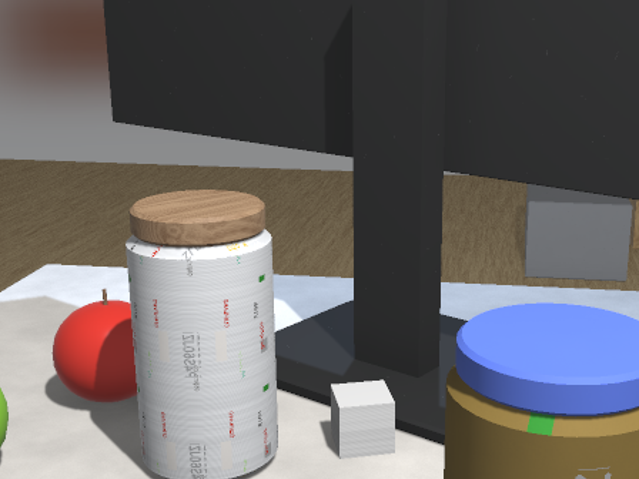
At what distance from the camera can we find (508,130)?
569 millimetres

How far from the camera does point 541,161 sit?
55.9 cm

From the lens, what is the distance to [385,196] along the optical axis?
60.9cm

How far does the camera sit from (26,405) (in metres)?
0.625

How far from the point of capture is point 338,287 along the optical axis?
84.5 cm

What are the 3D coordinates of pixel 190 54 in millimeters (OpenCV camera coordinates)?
(-98, -142, 739)

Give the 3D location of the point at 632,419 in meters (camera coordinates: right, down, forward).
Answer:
(0.110, 0.064, 0.320)

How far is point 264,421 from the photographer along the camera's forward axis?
1.711ft

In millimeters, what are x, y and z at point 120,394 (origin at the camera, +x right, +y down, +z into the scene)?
(-124, 97, 605)

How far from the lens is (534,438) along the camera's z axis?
0.320m

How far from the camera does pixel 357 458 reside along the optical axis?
1.778 ft

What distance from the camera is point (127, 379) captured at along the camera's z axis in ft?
1.970
